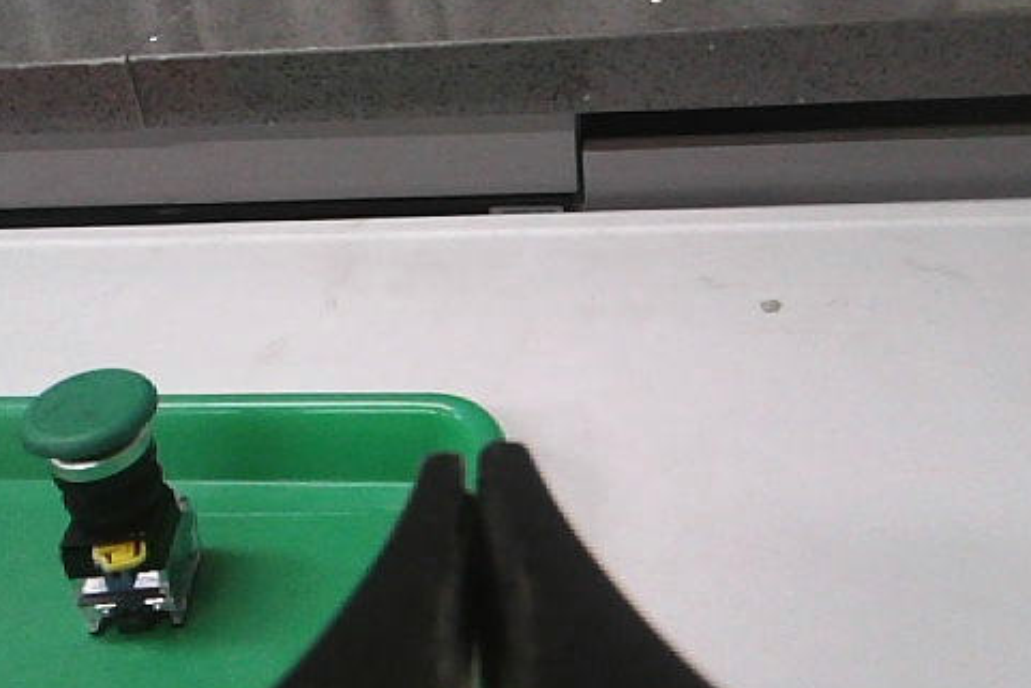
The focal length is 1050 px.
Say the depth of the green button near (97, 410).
303 millimeters
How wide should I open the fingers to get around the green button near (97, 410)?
36 millimeters
